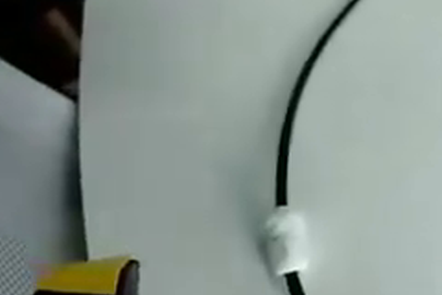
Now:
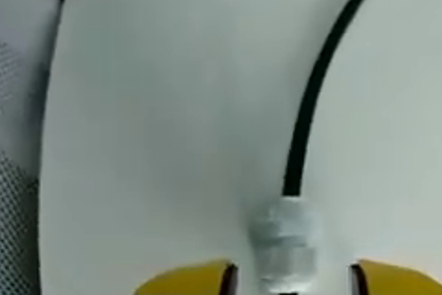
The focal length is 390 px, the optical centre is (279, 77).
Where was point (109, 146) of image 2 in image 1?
[142, 202]
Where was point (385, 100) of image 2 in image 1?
[345, 131]
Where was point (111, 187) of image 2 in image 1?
[148, 231]
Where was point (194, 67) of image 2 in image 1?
[198, 134]
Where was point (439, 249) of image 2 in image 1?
[405, 225]
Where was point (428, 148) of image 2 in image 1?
[382, 157]
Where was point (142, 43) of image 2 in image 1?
[154, 123]
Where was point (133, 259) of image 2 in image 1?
[175, 280]
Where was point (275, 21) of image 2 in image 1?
[254, 91]
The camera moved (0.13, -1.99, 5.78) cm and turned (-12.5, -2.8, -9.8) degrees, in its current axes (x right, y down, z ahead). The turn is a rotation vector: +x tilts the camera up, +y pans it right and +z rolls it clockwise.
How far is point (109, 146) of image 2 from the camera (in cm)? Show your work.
In image 1: (142, 202)
Lens distortion: too large to triangulate
Estimated depth ≈ 16.8 cm
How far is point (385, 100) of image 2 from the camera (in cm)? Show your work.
In image 1: (345, 131)
Lens distortion: small
Without the rotation = (345, 131) rotated by (12.5, 2.8, 9.8) degrees = (361, 58)
Shift in y = 58 − 100 = -42 px
Pixels from centre = 58 − 77 = -19 px
Depth = (focal length × move down − pixels from centre × move ahead) / shift = (390 × (-1.99) − (-19) × 5.78) / (-42) = (-776.1 − (-109.82)) / (-42) = -666.28 / (-42) = 15.9 cm
